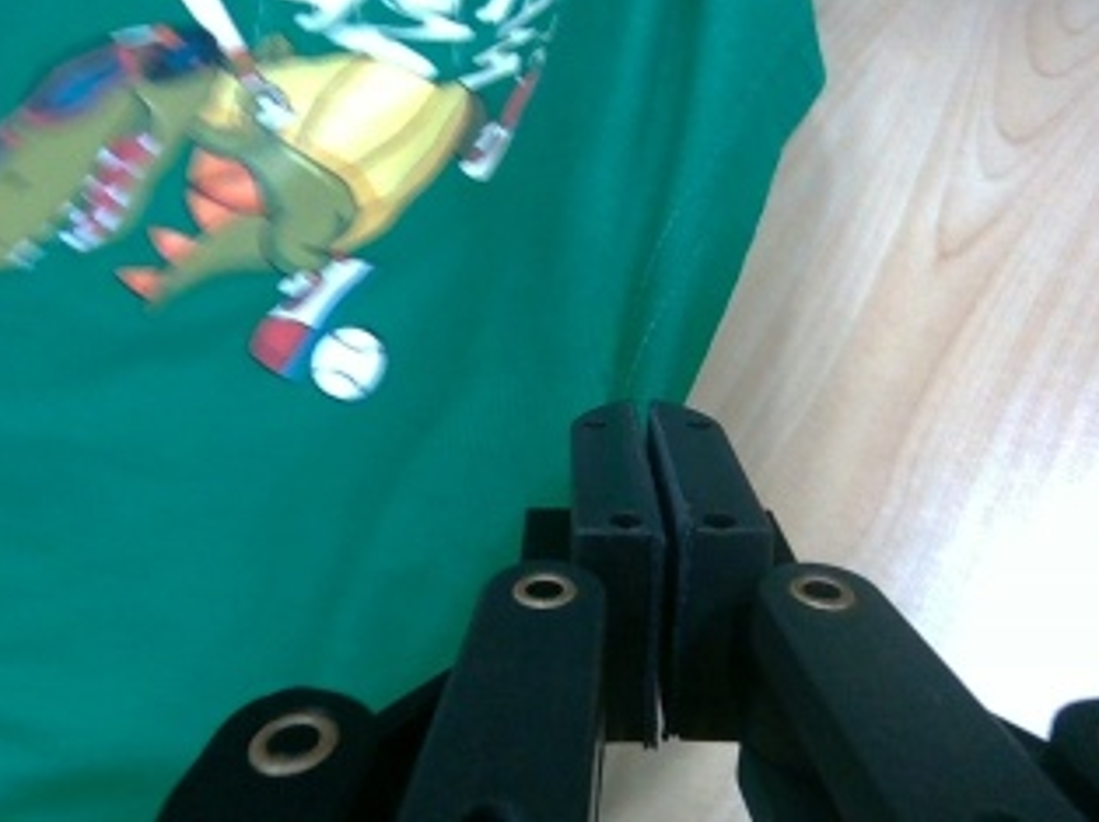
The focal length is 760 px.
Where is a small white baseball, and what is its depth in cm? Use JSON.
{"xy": [344, 358], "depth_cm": 18.8}
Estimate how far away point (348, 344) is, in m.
0.190
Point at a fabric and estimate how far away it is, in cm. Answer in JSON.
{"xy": [243, 288], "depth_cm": 20.2}
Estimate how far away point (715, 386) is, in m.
0.172
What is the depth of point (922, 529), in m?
0.151
